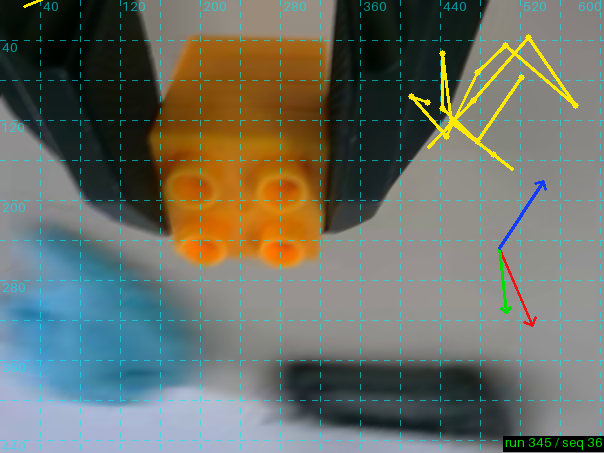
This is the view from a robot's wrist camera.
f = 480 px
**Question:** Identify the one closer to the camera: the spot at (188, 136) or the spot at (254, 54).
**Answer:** Of the spot at (188, 136) and the spot at (254, 54), the shallower in depth is the spot at (188, 136).

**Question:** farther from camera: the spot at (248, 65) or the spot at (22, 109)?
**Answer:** Given the spot at (248, 65) and the spot at (22, 109), the farther one from the lens is the spot at (248, 65).

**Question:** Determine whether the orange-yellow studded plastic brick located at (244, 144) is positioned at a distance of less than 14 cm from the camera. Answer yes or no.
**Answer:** yes

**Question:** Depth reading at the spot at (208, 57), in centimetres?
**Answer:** From the lens, the spot at (208, 57) is about 9.9 cm away.

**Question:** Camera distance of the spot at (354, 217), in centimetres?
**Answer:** The spot at (354, 217) is at a depth of 8.7 cm.

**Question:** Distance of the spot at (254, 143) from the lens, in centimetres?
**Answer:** As far as I can tell, the spot at (254, 143) is 8.1 cm from the camera.

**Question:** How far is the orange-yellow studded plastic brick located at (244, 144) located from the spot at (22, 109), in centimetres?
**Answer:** The real-world distance between the orange-yellow studded plastic brick located at (244, 144) and the spot at (22, 109) is approximately 3.3 cm.

